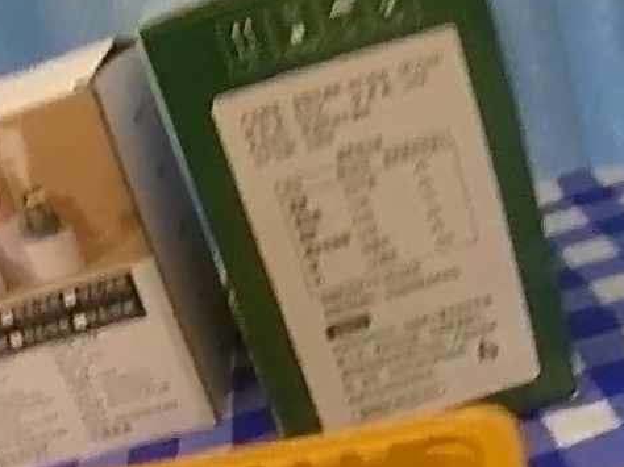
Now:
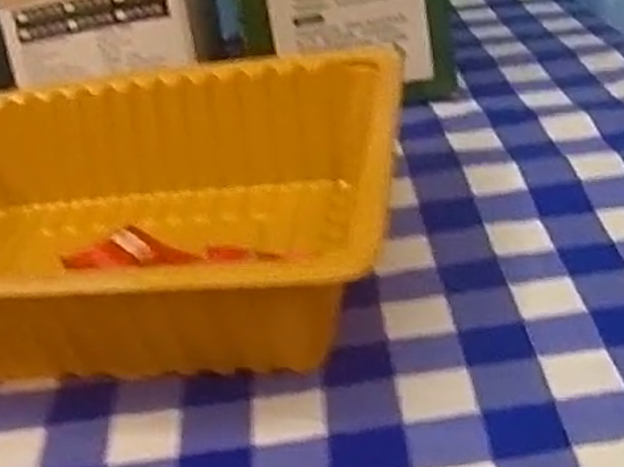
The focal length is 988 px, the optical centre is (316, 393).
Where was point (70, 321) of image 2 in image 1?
out of view
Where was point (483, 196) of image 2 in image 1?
out of view
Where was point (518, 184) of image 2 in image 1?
out of view
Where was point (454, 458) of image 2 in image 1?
out of view
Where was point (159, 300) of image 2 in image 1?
out of view
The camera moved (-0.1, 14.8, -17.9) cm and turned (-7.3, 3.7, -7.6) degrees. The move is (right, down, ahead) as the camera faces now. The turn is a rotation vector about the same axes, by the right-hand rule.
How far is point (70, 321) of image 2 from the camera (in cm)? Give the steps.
In image 1: out of view, so can't triangulate
Depth: about 37.3 cm
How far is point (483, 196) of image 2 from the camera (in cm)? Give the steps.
In image 1: out of view, so can't triangulate
Depth: about 48.5 cm
